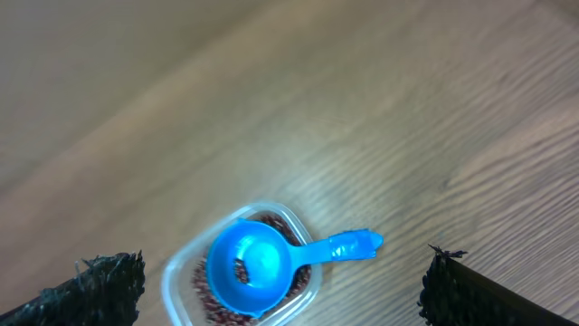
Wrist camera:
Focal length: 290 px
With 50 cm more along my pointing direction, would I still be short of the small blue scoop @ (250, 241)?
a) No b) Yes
a
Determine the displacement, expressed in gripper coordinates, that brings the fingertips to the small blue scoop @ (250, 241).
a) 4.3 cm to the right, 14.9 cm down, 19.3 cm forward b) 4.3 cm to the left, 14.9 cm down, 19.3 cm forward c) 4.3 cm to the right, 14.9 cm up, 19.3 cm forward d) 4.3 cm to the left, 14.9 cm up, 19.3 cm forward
b
